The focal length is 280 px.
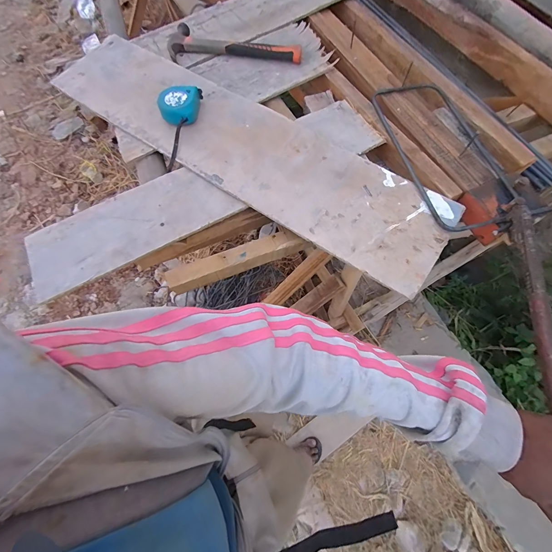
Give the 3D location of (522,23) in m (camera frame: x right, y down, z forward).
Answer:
(0.585, -0.598, 0.668)

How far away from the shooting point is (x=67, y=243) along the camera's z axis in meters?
0.52

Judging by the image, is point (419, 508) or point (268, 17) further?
point (419, 508)

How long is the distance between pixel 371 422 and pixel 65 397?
4.610 ft

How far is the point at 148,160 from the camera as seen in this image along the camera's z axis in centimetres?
59.9

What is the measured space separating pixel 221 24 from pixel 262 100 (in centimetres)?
33.9

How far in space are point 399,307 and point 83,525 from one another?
1464mm

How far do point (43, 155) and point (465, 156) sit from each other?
255.8 centimetres

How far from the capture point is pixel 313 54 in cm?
64.8

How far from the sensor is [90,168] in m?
1.95

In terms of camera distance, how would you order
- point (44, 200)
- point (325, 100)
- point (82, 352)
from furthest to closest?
1. point (44, 200)
2. point (325, 100)
3. point (82, 352)

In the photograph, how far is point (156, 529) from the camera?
18.3cm

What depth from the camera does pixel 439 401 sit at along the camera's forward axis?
0.30 metres

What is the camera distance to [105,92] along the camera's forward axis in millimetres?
672

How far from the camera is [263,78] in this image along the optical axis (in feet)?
2.09

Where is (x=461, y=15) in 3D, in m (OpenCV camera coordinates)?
(0.473, -0.666, 0.716)

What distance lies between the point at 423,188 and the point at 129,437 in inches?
21.23

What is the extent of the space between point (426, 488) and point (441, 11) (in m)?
1.67

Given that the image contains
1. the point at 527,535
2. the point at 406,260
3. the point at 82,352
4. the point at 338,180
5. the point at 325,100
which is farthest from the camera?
the point at 527,535

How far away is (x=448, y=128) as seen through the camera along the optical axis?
0.56 metres

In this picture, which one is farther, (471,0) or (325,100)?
(471,0)

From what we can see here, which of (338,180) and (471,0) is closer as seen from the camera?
(338,180)

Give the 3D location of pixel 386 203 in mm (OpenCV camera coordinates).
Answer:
(194, -128, 498)
